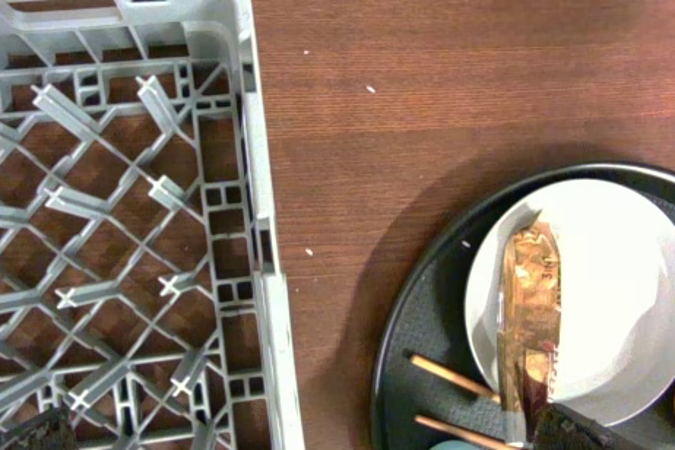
### For the quickest grab of the bowl near (627, 268), should the gripper parked at the left or right edge of the picture be used?
A) left B) right
B)

### Would the bowl near (627, 268) have to move rightward in the picture to reach its centre?
A) no B) yes
A)

